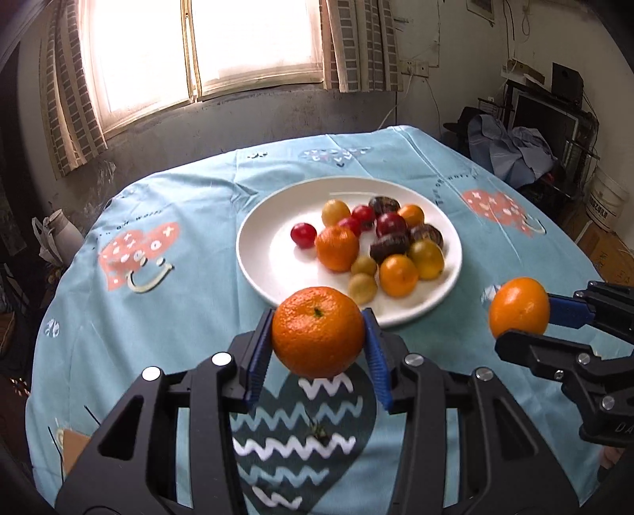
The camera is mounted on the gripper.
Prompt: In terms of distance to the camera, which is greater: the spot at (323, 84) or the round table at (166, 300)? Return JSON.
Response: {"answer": "spot at (323, 84)"}

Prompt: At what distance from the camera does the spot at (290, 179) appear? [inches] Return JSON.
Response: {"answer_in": 16.0}

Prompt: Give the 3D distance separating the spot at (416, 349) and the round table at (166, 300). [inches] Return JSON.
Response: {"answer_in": 10.3}

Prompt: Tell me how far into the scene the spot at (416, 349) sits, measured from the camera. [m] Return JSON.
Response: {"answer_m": 0.189}

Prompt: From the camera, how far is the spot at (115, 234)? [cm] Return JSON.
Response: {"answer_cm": 33.1}

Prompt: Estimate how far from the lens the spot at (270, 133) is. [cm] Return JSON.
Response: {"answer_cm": 96.6}

